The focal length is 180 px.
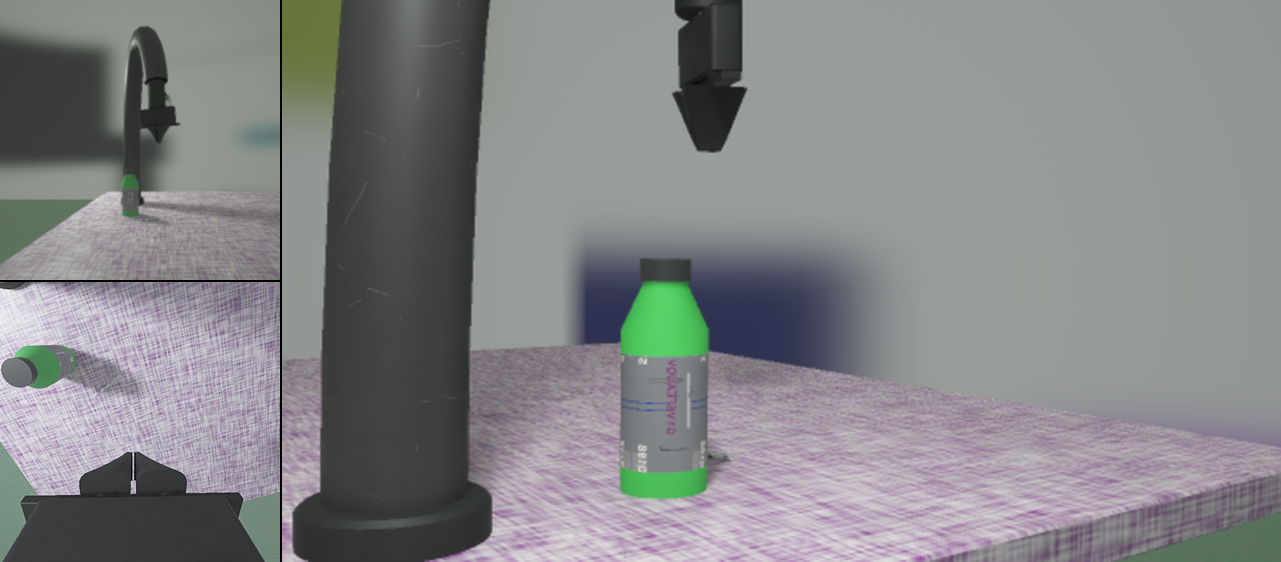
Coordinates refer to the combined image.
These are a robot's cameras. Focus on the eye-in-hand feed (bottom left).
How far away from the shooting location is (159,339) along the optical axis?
310 mm

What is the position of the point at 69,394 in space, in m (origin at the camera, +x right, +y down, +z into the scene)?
(-0.130, -0.051, 0.336)

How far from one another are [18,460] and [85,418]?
0.177m

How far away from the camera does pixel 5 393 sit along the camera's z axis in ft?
1.074

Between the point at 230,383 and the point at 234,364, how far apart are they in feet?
0.114

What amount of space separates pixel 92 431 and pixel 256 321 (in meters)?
0.349

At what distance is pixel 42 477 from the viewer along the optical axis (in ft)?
1.326

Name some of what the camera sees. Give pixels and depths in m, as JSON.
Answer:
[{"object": "bottle", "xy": [38, 366], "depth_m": 0.204}]

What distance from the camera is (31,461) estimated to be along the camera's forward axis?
1.268 ft

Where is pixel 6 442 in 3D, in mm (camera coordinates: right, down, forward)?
(-267, 42, 365)

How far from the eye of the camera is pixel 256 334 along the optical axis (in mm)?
317

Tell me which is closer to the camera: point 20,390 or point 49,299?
point 49,299

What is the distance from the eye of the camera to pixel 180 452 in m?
0.402

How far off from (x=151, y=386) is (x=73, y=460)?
0.227 metres

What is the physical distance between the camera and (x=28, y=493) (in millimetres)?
1479

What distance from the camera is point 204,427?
0.381m
